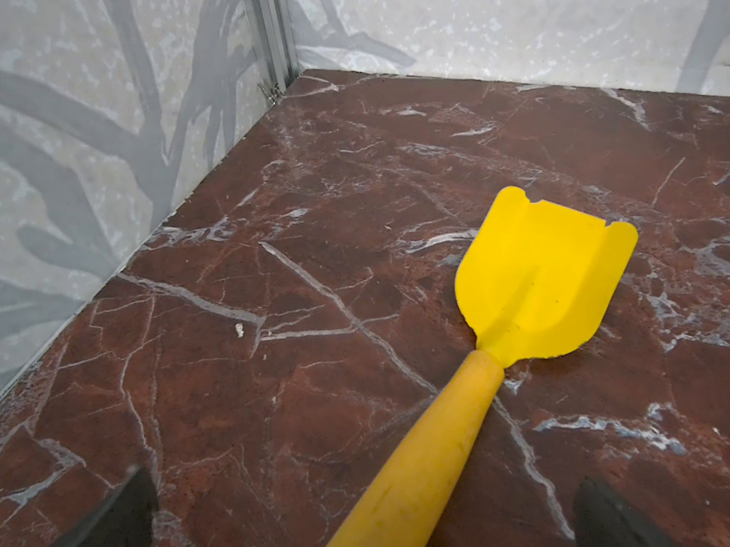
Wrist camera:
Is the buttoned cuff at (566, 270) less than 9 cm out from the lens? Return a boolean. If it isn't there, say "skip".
skip
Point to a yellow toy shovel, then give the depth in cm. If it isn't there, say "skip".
(541, 280), 21.4 cm
